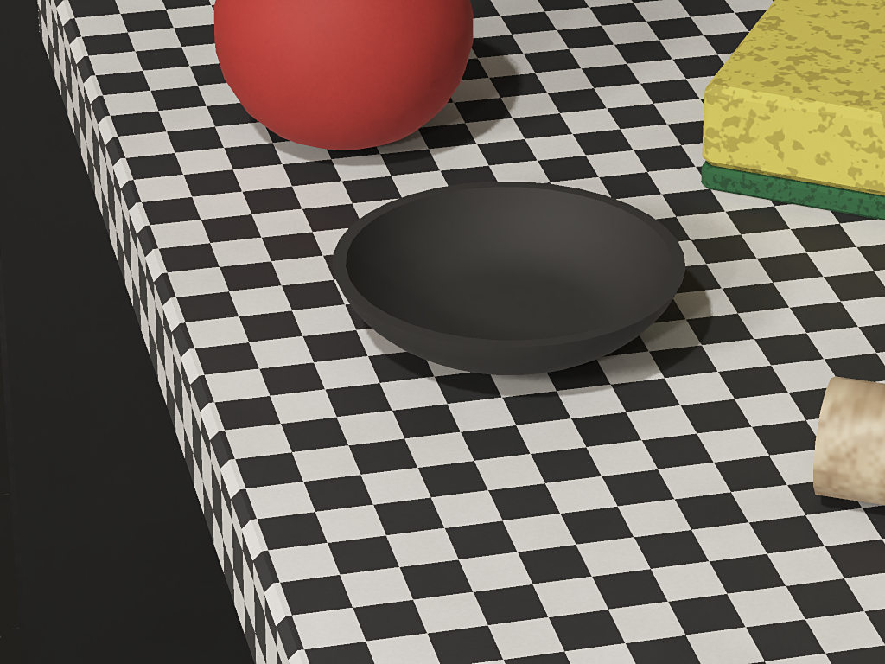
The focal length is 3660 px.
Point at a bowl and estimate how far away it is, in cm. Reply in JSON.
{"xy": [508, 275], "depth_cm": 83.8}
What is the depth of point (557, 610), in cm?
72.4
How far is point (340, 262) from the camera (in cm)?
81.4
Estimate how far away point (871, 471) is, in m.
0.744
